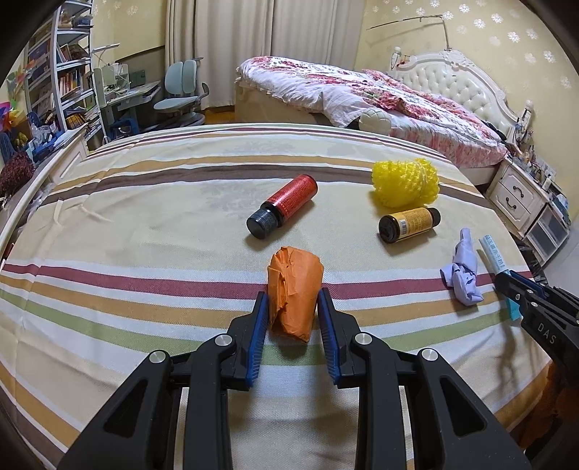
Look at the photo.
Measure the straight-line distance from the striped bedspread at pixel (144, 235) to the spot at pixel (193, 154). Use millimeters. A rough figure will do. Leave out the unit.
147
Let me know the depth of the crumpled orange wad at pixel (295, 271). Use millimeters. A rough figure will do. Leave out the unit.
120
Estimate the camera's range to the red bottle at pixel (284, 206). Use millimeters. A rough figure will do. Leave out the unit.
165
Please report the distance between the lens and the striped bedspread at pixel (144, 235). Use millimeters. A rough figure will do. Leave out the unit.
158
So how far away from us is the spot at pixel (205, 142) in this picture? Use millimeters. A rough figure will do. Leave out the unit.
282
